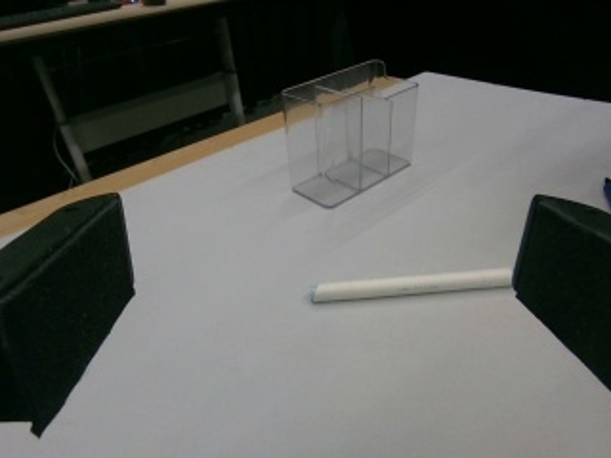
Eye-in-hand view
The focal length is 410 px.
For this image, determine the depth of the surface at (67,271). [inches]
The surface at (67,271) sits 2.7 inches from the camera.
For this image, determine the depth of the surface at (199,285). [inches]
The surface at (199,285) sits 12.5 inches from the camera.
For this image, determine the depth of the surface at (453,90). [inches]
The surface at (453,90) sits 25.2 inches from the camera.
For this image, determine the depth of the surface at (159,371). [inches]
The surface at (159,371) sits 10.0 inches from the camera.
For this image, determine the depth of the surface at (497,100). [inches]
The surface at (497,100) sits 23.3 inches from the camera.
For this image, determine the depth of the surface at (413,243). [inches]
The surface at (413,243) sits 13.4 inches from the camera.
